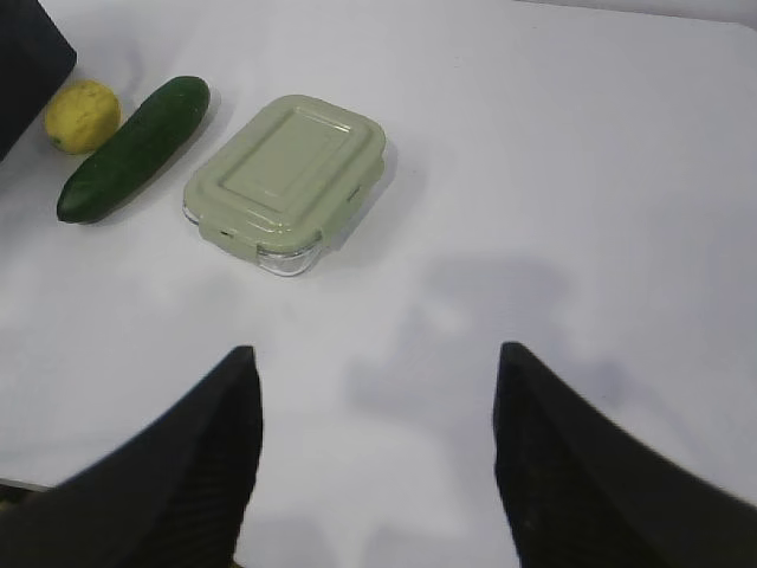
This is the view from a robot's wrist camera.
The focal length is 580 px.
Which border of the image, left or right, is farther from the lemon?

Right

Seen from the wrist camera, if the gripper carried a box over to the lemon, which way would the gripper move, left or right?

Left

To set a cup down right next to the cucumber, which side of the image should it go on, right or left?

Left

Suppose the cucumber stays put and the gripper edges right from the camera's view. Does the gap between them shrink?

No

